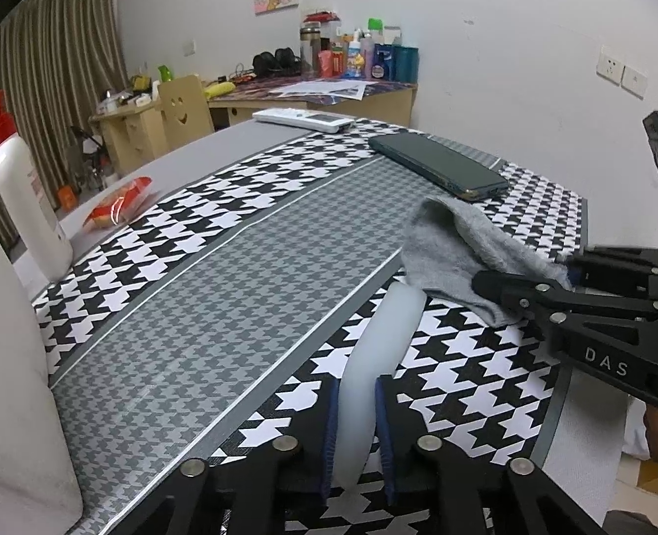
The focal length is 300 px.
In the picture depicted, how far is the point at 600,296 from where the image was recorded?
0.093m

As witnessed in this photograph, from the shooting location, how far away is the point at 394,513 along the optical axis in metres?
0.087

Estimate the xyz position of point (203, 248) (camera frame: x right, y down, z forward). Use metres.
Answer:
(-0.094, -0.016, 0.215)

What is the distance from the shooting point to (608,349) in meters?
0.070

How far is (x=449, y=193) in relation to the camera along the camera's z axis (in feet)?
0.875

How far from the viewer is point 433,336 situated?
0.493 feet

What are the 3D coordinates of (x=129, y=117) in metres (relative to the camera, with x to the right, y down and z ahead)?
(-1.192, -0.928, 1.364)

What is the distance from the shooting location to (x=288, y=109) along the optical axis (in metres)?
0.463

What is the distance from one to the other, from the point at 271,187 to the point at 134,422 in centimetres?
22.6

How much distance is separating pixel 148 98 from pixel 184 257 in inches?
66.18

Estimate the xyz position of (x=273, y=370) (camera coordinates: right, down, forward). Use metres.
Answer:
(-0.028, 0.049, 0.139)

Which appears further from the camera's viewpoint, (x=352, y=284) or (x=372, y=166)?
(x=372, y=166)

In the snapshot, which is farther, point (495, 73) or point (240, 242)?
point (495, 73)

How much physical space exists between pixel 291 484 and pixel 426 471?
0.114 feet

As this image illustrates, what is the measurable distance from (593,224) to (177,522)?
1218 millimetres

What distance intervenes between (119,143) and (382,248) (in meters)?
2.511

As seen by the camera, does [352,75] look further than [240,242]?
Yes

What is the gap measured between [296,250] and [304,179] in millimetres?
114

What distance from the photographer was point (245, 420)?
12.0 cm

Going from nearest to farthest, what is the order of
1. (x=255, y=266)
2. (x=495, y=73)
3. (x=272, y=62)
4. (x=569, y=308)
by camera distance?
(x=569, y=308)
(x=255, y=266)
(x=495, y=73)
(x=272, y=62)

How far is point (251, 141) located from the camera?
0.398m

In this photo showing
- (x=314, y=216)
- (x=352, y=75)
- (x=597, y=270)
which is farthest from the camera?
(x=352, y=75)

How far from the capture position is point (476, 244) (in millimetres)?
162
